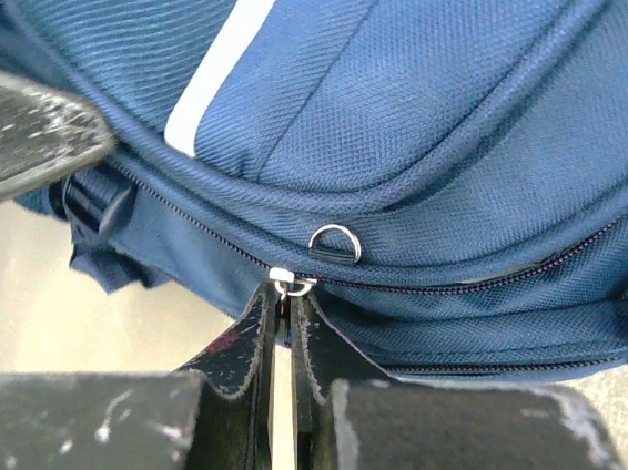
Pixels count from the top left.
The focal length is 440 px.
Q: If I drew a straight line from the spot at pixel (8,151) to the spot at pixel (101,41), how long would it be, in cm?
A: 3.8
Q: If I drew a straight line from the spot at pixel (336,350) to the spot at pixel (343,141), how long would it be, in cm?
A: 4.9
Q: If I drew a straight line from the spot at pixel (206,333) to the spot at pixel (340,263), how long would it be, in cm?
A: 13.2
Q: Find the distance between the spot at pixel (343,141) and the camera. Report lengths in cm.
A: 10.5
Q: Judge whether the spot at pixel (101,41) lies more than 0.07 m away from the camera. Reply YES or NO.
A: YES
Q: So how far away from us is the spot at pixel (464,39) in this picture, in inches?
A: 3.8
